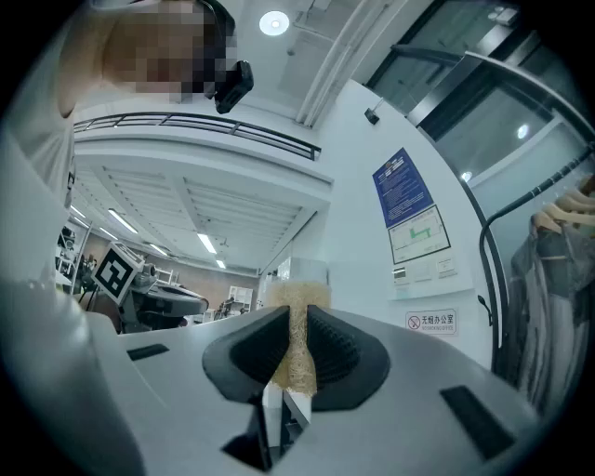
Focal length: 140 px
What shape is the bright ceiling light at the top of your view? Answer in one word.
Round
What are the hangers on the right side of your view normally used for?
Hanging up clothes
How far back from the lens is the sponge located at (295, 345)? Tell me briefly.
I'd say 0.3 feet.
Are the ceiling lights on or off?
The ceiling lights are on.
